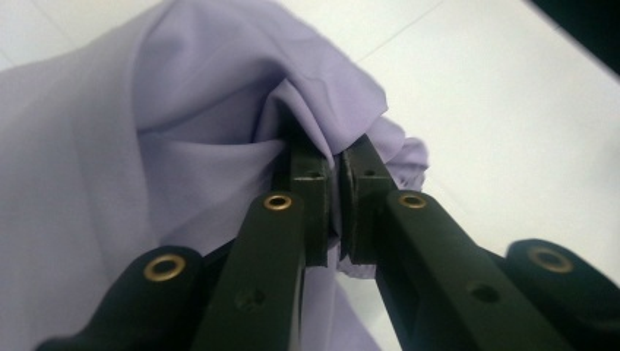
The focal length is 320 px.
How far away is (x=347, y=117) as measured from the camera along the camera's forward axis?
118 millimetres

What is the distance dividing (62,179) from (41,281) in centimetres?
4.3

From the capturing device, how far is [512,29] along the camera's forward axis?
0.33 metres

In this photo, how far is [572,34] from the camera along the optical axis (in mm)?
361

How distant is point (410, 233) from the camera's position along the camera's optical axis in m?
0.07

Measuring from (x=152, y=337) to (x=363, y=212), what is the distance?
0.06 meters

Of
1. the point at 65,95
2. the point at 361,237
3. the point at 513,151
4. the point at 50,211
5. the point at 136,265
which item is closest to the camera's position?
the point at 136,265

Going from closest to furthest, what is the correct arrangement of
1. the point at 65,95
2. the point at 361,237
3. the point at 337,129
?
the point at 361,237
the point at 337,129
the point at 65,95

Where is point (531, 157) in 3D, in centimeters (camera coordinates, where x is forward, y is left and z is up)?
(26.1, -18.5, 1.5)

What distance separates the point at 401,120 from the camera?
0.23 meters

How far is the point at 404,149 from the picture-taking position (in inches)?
5.65

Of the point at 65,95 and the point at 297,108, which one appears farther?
the point at 65,95

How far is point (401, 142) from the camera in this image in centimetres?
14.0

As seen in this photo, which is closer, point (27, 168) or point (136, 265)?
point (136, 265)

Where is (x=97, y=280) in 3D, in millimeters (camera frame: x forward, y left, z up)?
(127, 85, -42)

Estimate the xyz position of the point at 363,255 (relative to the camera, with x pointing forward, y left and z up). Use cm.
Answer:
(8.8, -1.5, -2.2)

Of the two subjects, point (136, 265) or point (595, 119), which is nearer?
point (136, 265)

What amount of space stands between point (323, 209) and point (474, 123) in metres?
0.22

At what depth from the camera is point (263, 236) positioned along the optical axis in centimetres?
6.7

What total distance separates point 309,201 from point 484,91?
0.26m

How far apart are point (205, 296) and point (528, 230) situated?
0.24 metres

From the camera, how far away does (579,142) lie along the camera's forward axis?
289mm

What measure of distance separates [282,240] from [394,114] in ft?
0.62
